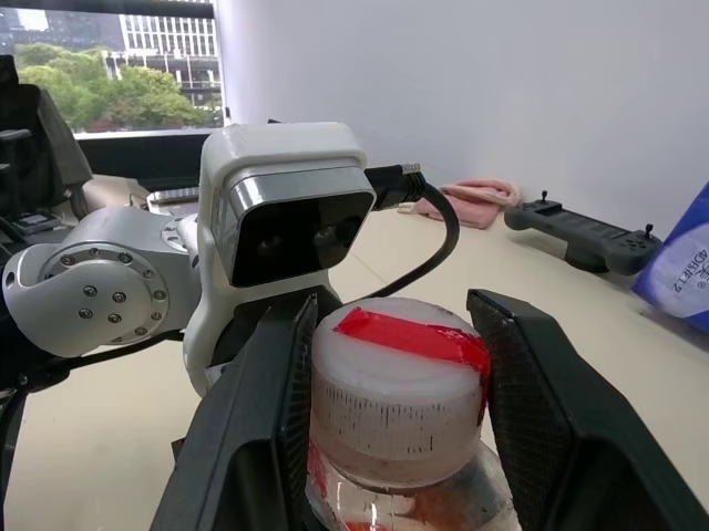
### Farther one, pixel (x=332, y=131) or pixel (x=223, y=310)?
pixel (x=223, y=310)

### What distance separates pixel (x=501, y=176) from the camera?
~86.2 centimeters

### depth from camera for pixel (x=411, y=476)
~8.0 centimeters

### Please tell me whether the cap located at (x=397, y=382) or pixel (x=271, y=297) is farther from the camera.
pixel (x=271, y=297)

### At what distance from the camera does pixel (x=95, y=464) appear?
~31.4 centimeters

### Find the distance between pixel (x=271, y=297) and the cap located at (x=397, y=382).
~10.1 centimeters

